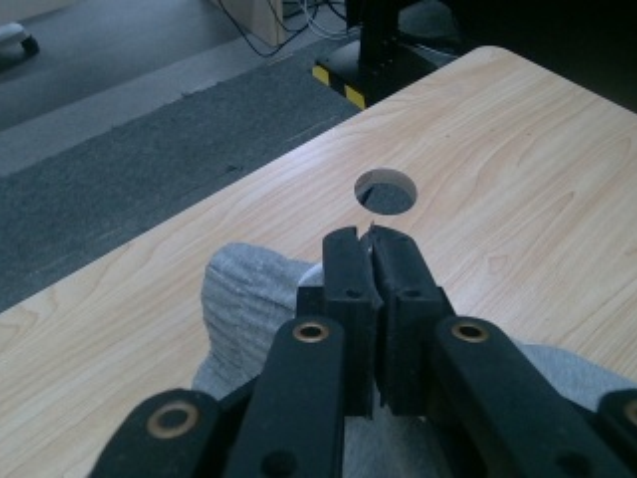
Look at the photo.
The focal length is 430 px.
Question: Which is the more faraway one, the spot at pixel x=106, y=427 or the spot at pixel x=102, y=148? Tell me briefly.
Answer: Probably the spot at pixel x=102, y=148.

Question: How far off is the spot at pixel x=426, y=36 from whoever took this picture? Roughly is fine. Tell me briefly.
Answer: Around 1.5 m.

Question: At what distance from the camera does the spot at pixel x=68, y=164 appear? Roughly is fine. Tell me briefly.
Answer: Approximately 1.2 m.

Question: Which sits in front relative to the camera, the spot at pixel x=210, y=104 or the spot at pixel x=2, y=293? Answer in a sentence.
Answer: The spot at pixel x=2, y=293 is closer to the camera.

Question: Tell me the distance between the camera and the spot at pixel x=112, y=174. Roughly is fine. Tell me briefly.
Answer: Maybe 1.2 m.

